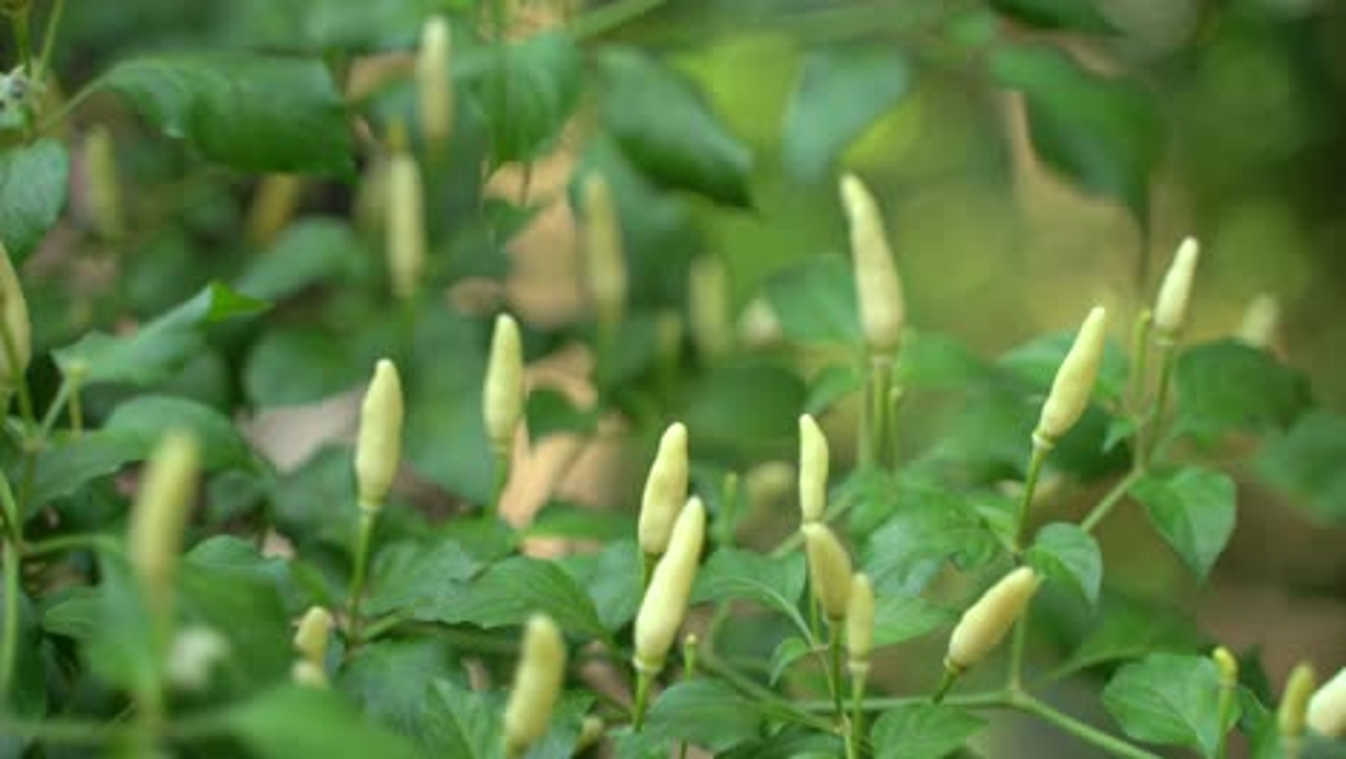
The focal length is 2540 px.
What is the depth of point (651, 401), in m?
0.668
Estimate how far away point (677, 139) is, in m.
0.601
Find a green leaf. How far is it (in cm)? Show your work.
Pixel: (243, 107)
Opposite edges: (104, 76), (349, 136)
Size in the image = √((349 - 104)² + (136 - 76)²) = 252 px
Physical size ≈ 5.2 cm
Distance from the camera = focal length · physical size / size in the image = 2540 · 5.2 / 252 = 52.4 cm
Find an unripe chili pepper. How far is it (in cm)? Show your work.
Pixel: (162, 518)
Opposite edges: (159, 622), (176, 432)
Size in the image = √((176 - 159)² + (622 - 432)²) = 191 px
Physical size ≈ 2.8 cm
Distance from the camera = focal length · physical size / size in the image = 2540 · 2.8 / 191 = 37.2 cm
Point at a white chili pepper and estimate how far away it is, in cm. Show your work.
Pixel: (872, 268)
Opposite edges: (855, 176), (890, 352)
Size in the image = √((890 - 855)² + (352 - 176)²) = 179 px
Physical size ≈ 3.7 cm
Distance from the camera = focal length · physical size / size in the image = 2540 · 3.7 / 179 = 52.5 cm
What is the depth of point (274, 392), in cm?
60.1
